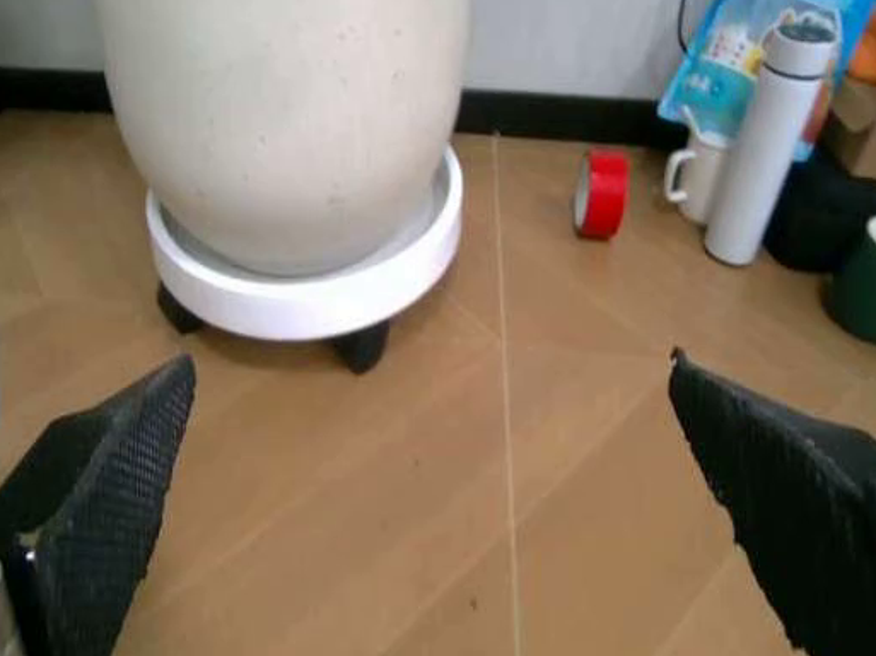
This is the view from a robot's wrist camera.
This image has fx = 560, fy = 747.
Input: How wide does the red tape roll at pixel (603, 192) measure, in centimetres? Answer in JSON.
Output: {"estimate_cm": 6.6}
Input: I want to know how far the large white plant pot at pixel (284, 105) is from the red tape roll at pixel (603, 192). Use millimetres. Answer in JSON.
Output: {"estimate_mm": 476}
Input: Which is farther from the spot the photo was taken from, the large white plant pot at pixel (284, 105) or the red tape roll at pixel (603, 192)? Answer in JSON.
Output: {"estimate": "red tape roll"}
